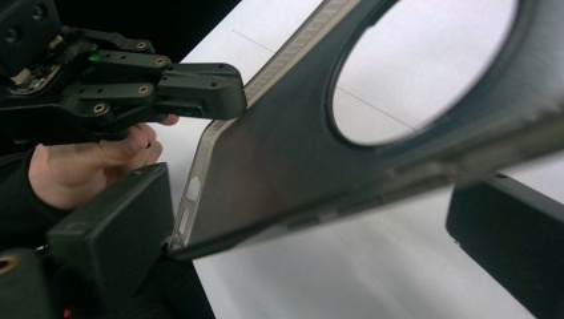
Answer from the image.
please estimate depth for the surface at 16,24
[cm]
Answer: Roughly 14.3 cm.
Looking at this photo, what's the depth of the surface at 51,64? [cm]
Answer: 15.4 cm.
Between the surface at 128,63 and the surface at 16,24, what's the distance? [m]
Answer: Looks like 0.051 m.
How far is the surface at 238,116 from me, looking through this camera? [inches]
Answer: It's roughly 5.8 in from the lens.
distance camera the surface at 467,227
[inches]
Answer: 3.4 in, roughly.
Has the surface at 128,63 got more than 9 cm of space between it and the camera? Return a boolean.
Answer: True
